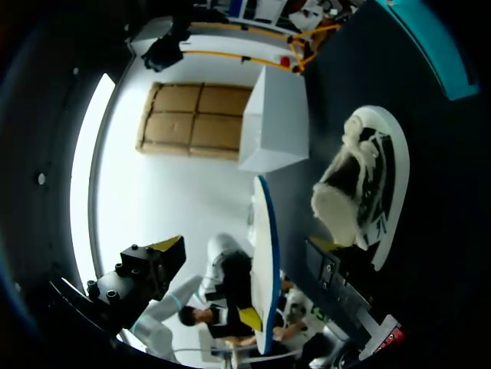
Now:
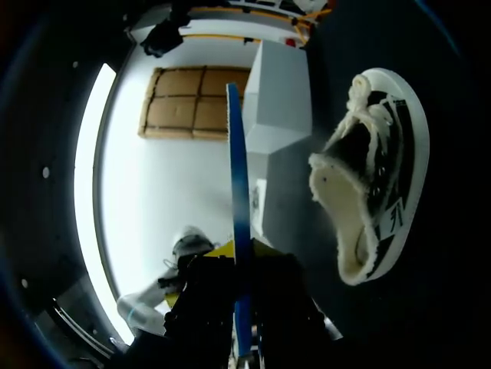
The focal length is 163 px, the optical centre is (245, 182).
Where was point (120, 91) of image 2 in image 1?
[118, 103]
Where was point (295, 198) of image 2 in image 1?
[294, 214]
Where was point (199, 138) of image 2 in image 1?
[196, 155]
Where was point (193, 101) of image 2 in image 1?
[191, 117]
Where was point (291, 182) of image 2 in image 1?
[290, 200]
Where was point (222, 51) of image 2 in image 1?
[219, 69]
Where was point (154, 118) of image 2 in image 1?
[152, 133]
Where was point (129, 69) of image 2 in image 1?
[128, 81]
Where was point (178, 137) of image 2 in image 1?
[175, 154]
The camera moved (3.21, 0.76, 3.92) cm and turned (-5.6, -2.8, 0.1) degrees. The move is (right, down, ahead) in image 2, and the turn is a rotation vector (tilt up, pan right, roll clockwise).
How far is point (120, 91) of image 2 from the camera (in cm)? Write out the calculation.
In image 1: (118, 103)
Lens distortion: too large to triangulate
Depth by eye: about 132.4 cm
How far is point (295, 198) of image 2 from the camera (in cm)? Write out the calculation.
In image 1: (294, 214)
Lens distortion: small
Without the rotation = (294, 214) rotated by (5.6, 2.8, -0.1) degrees = (302, 198)
Shift in x = 302 - 295 = 7 px, too small to triangulate
Depth by eye: about 43.0 cm
